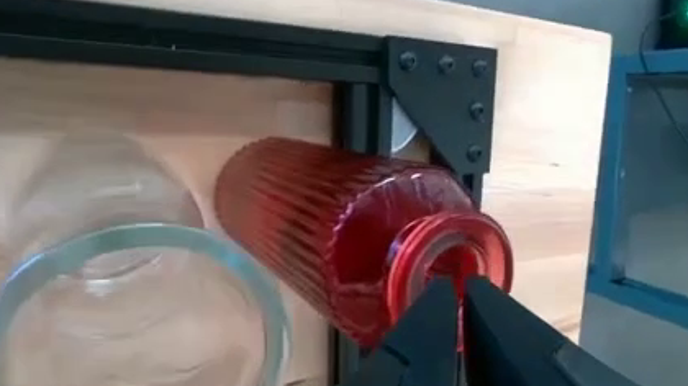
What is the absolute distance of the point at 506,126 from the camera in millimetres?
289

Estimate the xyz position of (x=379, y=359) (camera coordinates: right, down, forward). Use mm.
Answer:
(5, 22, 69)

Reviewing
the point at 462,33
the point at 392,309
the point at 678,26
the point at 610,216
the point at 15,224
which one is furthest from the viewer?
the point at 678,26

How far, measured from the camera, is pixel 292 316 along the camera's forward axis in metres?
0.25

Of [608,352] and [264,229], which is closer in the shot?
[264,229]

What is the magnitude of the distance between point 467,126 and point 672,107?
1430mm

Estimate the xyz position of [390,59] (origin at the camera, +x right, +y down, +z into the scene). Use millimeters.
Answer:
(20, -56, 225)

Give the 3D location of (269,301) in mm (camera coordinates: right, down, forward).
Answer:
(-31, 47, 233)

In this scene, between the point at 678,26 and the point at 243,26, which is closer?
the point at 243,26

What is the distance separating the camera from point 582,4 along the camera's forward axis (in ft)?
4.64

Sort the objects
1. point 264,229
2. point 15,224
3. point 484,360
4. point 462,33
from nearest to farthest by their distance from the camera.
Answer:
point 484,360
point 264,229
point 15,224
point 462,33

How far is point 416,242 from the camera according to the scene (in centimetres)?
11.8

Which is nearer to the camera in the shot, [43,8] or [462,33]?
[43,8]

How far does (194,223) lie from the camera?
226 millimetres

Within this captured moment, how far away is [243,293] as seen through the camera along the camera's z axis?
0.779ft

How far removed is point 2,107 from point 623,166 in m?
1.30

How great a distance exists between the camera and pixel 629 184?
1.34 metres

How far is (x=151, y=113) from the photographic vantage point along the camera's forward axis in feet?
0.70

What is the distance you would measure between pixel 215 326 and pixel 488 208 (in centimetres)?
15.6

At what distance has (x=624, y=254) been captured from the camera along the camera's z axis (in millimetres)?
1294

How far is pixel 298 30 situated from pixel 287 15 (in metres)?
0.02

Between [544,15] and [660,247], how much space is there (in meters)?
0.77
